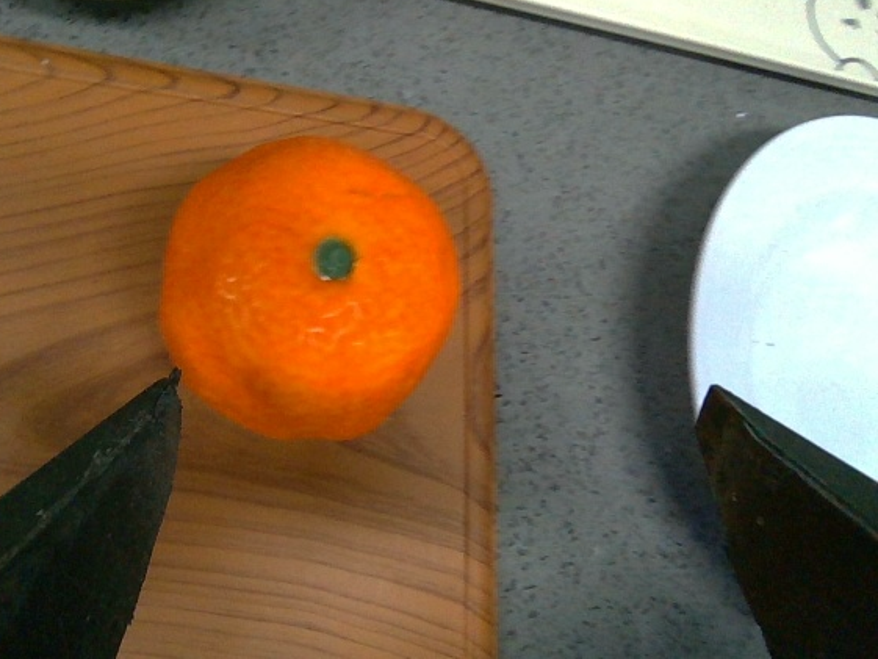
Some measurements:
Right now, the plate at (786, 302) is 9 in from the gripper tips.
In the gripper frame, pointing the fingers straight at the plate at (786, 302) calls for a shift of 7 in to the right and 3 in down.
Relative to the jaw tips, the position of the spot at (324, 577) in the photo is lower.
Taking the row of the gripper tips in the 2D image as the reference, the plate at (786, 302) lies above it.
